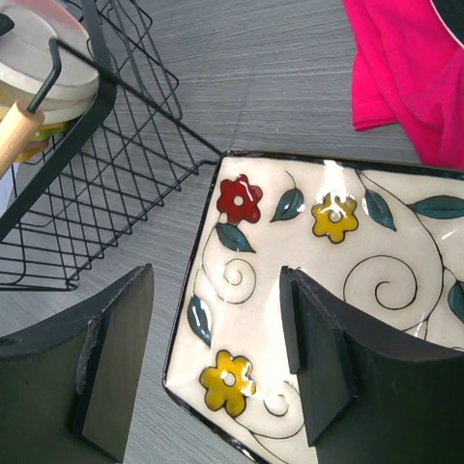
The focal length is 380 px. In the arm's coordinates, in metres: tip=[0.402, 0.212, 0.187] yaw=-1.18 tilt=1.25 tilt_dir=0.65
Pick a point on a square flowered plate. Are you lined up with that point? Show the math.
Square flowered plate: at (417, 244)
Going straight down, the gripper lands at: (355, 308)
Offset right in the image ≈ 0.054 m
Offset up in the image ≈ 0.031 m
Image right, in the arm's axes = (cos(yaw), sin(yaw)) = (cos(-1.18), sin(-1.18)) = (0.381, -0.925)
Image up, in the arm's axes = (-sin(yaw), cos(yaw)) = (0.925, 0.381)
Move = offset right × image right + offset up × image up = 0.054 × (0.381, -0.925) + 0.031 × (0.925, 0.381) = (0.049, -0.038) m
New position = tip + move = (0.402, 0.212) + (0.049, -0.038) = (0.451, 0.174) m
Distance to move = √(0.049² + (-0.038)²) = 0.062 m
Lined up (within 0.02 m)? 0.062 ≥ 0.02, so no
